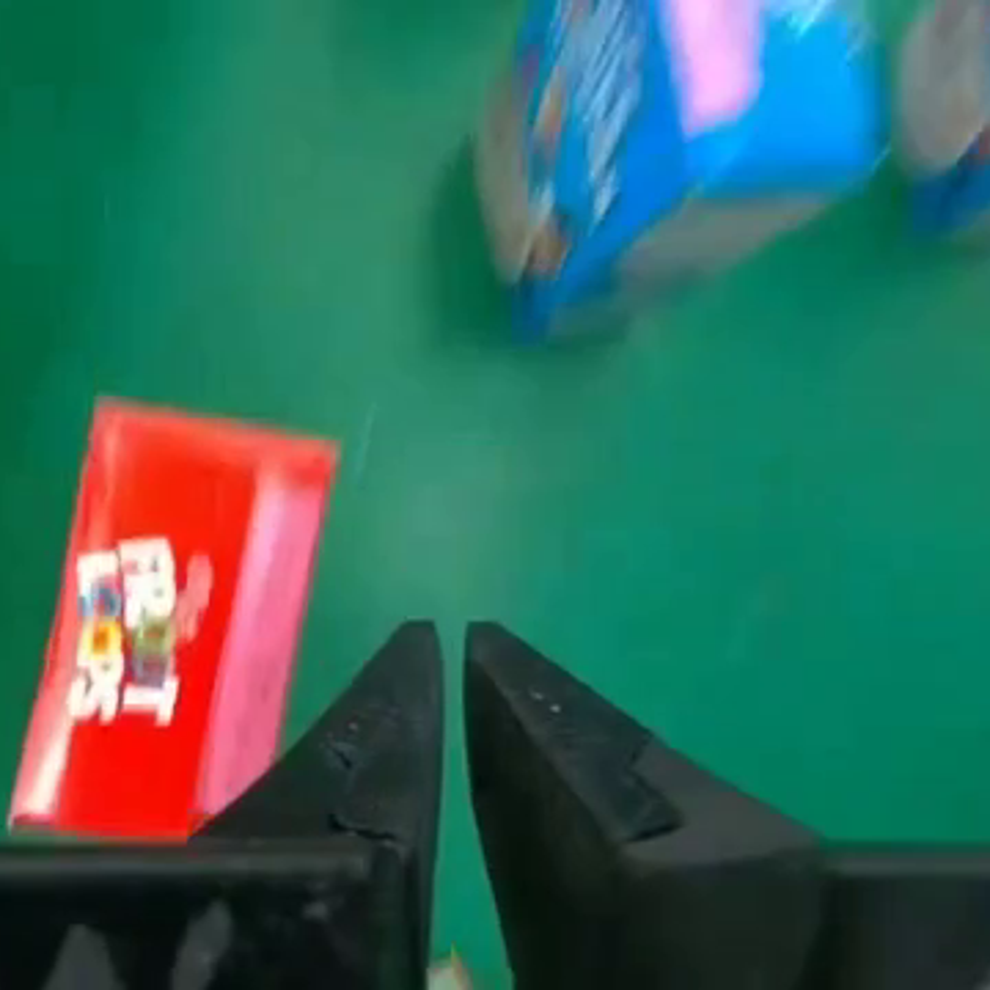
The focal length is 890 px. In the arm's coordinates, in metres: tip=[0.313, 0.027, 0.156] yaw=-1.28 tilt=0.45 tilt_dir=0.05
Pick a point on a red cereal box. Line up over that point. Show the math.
Red cereal box: at (202, 499)
Spot straight below the gripper: (346, 614)
Gap right in the image ≈ -0.035 m
Gap up in the image ≈ 0.024 m
Image right, in the arm's axes = (cos(yaw), sin(yaw)) = (cos(-1.28), sin(-1.28)) = (0.287, -0.958)
Image up, in the arm's axes = (-sin(yaw), cos(yaw)) = (0.958, 0.287)
Move = gap right × image right + gap up × image up = -0.035 × (0.287, -0.958) + 0.024 × (0.958, 0.287) = (0.013, 0.040) m
New position = tip + move = (0.313, 0.027) + (0.013, 0.040) = (0.326, 0.067) m
Length of the move = √(0.013² + 0.040²) = 0.042 m
Lined up already (within 0.02 m)? 0.042 ≥ 0.02, so no
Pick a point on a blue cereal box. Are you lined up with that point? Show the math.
Blue cereal box: at (683, 119)
Spot straight below the gripper: (346, 614)
Gap right in the image ≈ 0.055 m
Gap up in the image ≈ 0.096 m
Image right, in the arm's axes = (cos(yaw), sin(yaw)) = (cos(-1.28), sin(-1.28)) = (0.287, -0.958)
Image up, in the arm's axes = (-sin(yaw), cos(yaw)) = (0.958, 0.287)
Move = gap right × image right + gap up × image up = 0.055 × (0.287, -0.958) + 0.096 × (0.958, 0.287) = (0.108, -0.025) m
New position = tip + move = (0.313, 0.027) + (0.108, -0.025) = (0.421, 0.002) m
Length of the move = √(0.108² + (-0.025)²) = 0.111 m
Lined up (within 0.02 m)? 0.111 ≥ 0.02, so no
